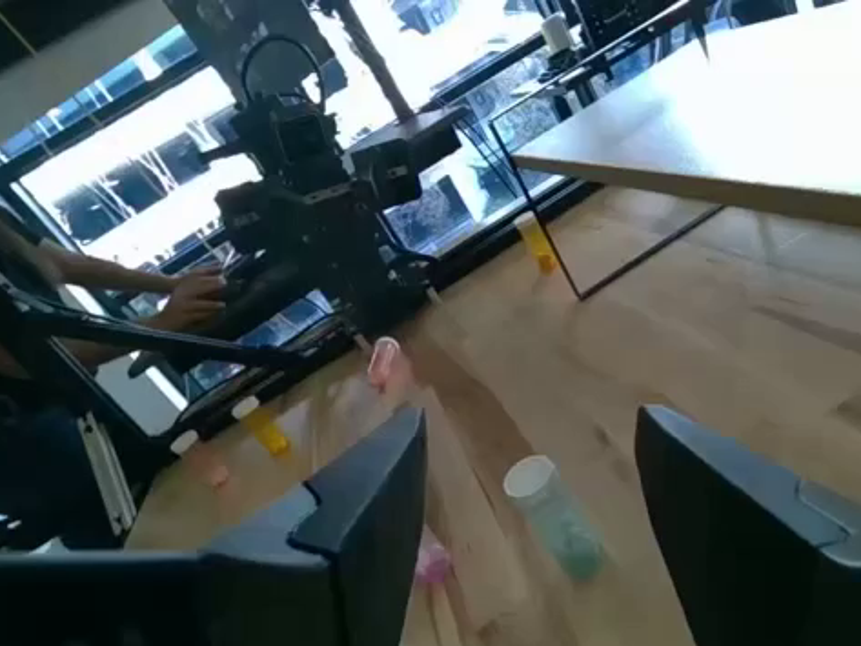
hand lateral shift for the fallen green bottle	right 2.2 cm
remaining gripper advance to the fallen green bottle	14.0 cm
